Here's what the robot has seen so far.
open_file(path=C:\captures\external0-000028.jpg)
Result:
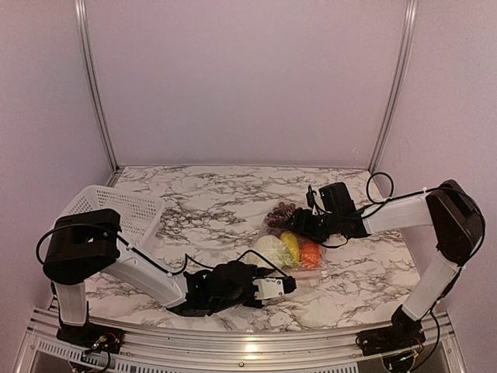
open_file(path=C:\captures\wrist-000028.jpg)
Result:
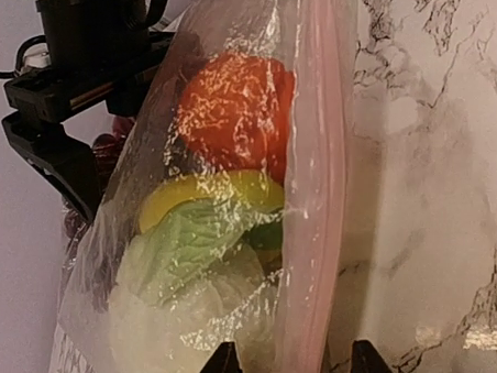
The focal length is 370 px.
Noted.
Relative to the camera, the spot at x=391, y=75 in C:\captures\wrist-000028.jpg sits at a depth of 0.18 m.
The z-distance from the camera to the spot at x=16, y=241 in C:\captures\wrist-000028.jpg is 0.54 m.
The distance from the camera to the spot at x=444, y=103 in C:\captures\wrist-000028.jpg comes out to 0.15 m.
